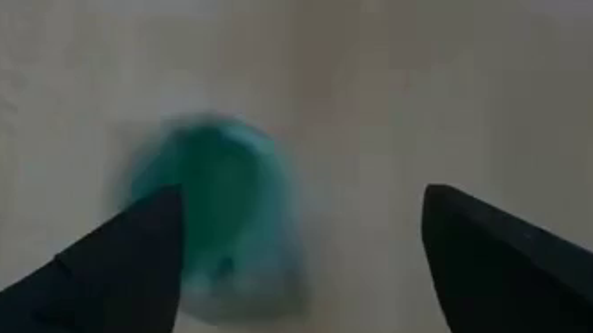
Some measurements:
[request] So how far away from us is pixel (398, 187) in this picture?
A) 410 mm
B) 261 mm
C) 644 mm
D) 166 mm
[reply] B
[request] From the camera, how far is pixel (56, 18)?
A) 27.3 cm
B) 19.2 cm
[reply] A
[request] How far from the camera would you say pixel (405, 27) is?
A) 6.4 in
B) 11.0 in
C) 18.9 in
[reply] B
